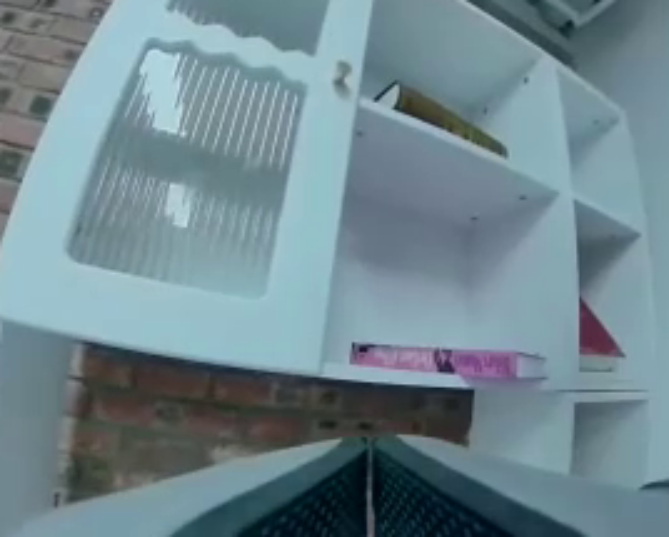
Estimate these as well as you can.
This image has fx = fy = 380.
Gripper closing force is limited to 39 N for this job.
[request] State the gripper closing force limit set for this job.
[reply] The gripper closing force is limited to 39 N.
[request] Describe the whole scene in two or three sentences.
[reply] A white cabinet with a ribbed glass door and open shelves stands in front of brickwork, seen at a tilt. A few books rest on the shelves. The gripper's two dark textured fingertips reach in from the bottom edge of the view.
[request] Which sits further from the lens, the door seen at 193,156 or the small knob seen at 343,76?
[reply] the small knob
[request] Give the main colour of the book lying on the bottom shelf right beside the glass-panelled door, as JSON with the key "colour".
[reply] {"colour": "pink"}
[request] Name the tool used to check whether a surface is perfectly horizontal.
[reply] A spirit level
